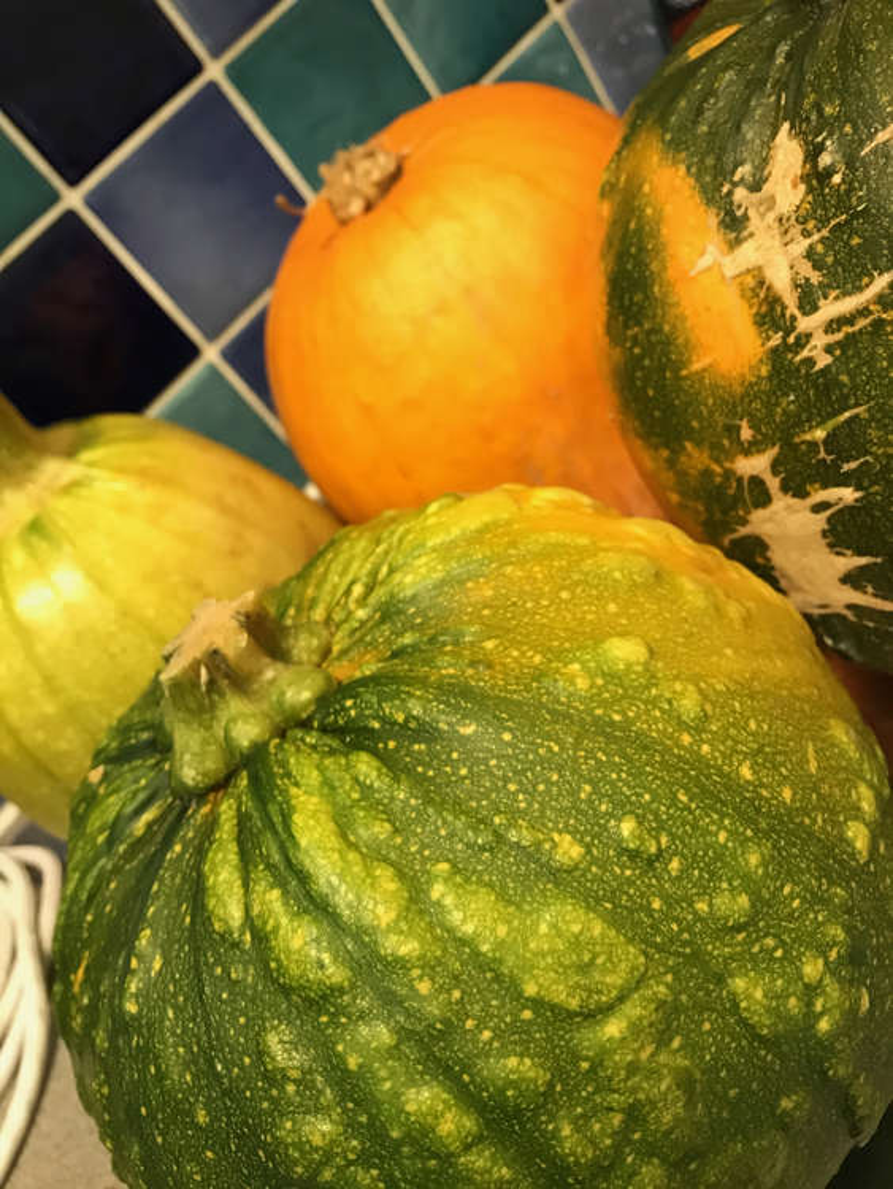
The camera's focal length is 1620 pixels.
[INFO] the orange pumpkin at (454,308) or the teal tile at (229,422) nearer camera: the orange pumpkin
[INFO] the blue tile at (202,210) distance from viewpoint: 765 mm
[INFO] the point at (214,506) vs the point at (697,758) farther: the point at (214,506)
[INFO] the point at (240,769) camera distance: 503 mm
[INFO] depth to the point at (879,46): 488 mm
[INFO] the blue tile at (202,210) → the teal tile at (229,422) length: 105 mm
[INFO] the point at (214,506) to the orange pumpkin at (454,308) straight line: 125 mm
